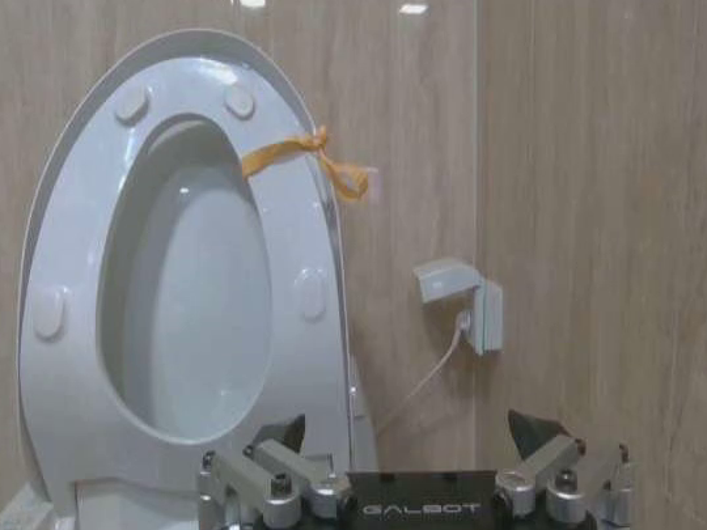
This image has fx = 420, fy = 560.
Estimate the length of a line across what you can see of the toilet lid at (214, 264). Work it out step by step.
Real size ≈ 37.1 cm
Edges: (21, 279), (339, 256)
Size in pixels = √((339 - 21)² + (279 - 256)²) = 319 px
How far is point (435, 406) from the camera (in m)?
0.870
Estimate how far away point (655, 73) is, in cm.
43.6
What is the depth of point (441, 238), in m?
0.869
